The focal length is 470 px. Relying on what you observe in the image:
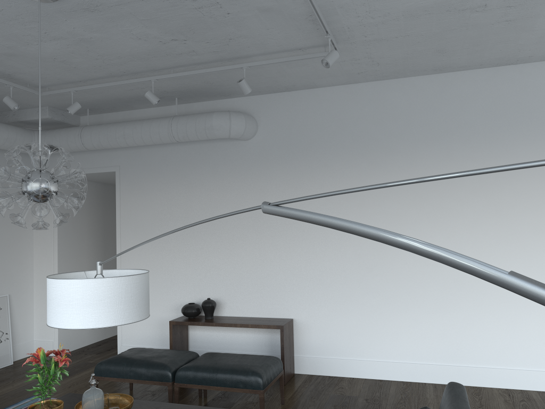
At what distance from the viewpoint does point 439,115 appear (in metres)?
4.96

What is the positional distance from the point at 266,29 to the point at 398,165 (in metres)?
2.16

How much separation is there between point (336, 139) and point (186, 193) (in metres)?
1.95

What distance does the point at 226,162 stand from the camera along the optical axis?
5697mm

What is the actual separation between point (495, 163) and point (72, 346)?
591 cm

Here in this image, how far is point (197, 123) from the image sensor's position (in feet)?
17.6

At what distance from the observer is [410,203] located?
502 centimetres

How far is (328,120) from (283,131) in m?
0.54

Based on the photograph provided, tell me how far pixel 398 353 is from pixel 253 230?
2.09 meters

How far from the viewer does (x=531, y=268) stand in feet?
15.2

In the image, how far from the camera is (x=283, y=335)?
496 centimetres

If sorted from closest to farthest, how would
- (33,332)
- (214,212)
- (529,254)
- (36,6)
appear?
(36,6) → (529,254) → (214,212) → (33,332)

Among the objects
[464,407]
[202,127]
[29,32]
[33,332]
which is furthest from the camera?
[33,332]

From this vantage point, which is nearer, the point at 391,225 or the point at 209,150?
the point at 391,225

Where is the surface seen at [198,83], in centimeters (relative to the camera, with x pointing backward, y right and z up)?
(-511, -80, 130)

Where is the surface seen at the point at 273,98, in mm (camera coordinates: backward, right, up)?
(-5545, 9, 1248)

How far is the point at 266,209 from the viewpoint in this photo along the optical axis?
3.85ft

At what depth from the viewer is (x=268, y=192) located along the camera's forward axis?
18.1 ft

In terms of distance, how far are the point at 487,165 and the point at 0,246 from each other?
5.88 m

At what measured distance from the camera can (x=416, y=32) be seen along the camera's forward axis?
3.90 metres

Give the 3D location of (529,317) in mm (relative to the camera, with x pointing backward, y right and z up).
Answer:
(-4635, 2522, -1105)

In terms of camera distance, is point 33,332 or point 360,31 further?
point 33,332

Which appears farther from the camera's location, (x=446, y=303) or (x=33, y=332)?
(x=33, y=332)
